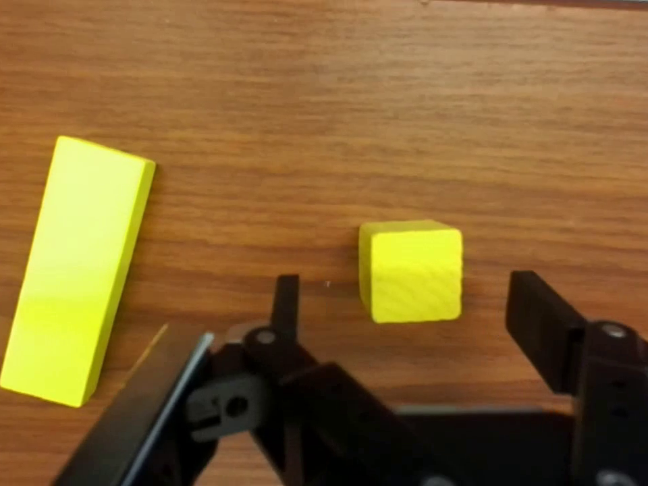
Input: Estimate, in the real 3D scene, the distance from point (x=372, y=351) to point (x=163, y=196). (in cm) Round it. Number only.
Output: 10
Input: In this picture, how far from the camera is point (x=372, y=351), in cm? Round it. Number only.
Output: 20
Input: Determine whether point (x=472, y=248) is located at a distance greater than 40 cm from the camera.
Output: no
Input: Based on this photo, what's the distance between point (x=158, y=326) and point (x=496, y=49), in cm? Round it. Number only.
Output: 17
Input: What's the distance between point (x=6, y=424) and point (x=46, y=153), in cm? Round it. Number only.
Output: 11
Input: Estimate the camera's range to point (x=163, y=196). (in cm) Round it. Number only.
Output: 19
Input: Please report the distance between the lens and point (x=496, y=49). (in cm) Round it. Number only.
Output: 18
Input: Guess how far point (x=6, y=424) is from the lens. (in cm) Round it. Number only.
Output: 20
